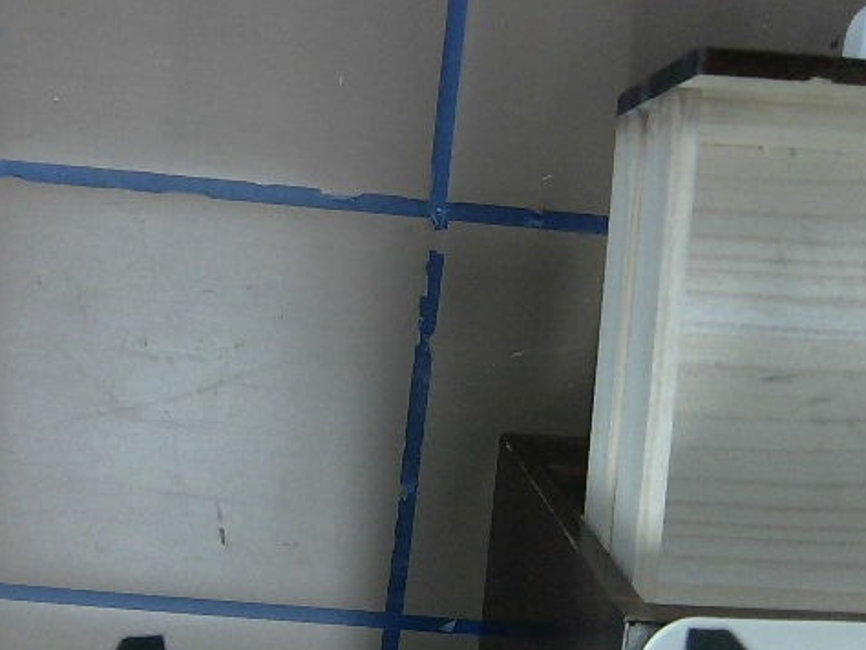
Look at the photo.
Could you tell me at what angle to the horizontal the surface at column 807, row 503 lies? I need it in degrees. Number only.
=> 5
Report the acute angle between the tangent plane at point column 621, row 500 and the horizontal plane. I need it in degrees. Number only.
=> 82
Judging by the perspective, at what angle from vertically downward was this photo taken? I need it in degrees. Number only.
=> 11
